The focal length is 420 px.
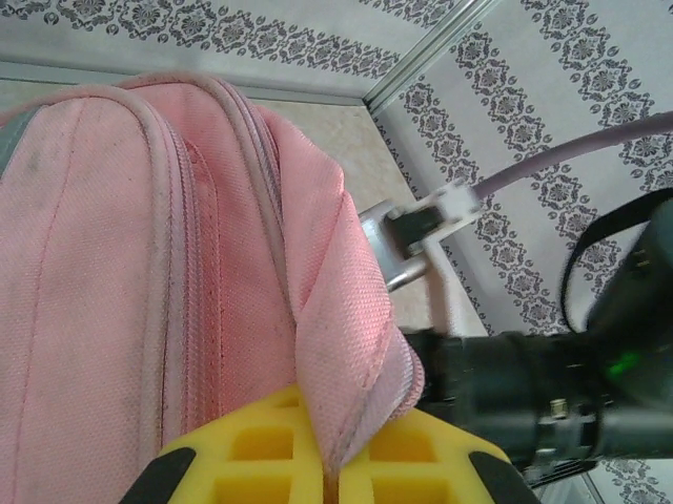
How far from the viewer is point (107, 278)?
11.5cm

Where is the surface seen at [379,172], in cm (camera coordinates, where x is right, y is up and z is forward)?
(9.1, 15.2, 75.9)

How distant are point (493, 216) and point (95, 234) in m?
0.768

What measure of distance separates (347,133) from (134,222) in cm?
67.3

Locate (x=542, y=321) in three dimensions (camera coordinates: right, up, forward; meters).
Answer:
(0.394, -0.123, 0.763)

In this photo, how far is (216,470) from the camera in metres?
0.059

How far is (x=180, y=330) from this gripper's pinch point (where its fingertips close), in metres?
0.043

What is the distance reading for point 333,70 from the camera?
2.428 ft

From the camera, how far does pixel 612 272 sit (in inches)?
26.45

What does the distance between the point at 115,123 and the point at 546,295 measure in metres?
0.778

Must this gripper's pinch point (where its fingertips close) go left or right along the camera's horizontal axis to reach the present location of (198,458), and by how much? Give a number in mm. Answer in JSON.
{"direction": "left", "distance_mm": 20}

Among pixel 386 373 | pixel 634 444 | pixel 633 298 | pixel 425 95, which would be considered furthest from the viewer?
pixel 425 95

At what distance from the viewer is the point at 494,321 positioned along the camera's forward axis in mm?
823

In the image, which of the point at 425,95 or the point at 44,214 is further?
the point at 425,95

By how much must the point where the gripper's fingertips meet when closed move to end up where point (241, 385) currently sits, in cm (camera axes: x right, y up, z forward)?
(-2.4, 0.0, 1.3)

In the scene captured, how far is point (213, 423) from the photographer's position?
7.2 cm

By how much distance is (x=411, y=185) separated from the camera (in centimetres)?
88.5

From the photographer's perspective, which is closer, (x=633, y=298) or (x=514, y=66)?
(x=633, y=298)

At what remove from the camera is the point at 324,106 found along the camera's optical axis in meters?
0.741

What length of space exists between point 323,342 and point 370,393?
12 millimetres

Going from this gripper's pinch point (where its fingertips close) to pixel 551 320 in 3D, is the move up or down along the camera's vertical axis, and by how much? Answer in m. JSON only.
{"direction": "down", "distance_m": 0.085}

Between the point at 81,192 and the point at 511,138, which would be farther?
the point at 511,138

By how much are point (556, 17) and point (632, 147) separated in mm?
239

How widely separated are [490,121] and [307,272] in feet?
2.530

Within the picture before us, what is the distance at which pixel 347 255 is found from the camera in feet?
0.268

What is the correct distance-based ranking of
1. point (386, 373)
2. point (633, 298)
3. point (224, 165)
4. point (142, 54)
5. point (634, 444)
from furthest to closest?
point (142, 54)
point (634, 444)
point (633, 298)
point (224, 165)
point (386, 373)

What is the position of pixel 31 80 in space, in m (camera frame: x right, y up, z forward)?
(-0.310, 0.182, 0.425)
